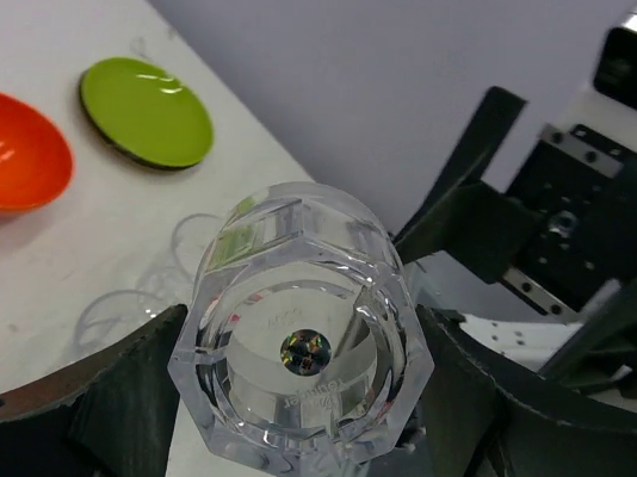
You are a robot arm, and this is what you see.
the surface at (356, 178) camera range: 30.2 inches
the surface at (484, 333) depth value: 18.6 inches
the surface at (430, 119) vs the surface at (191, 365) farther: The surface at (430, 119)
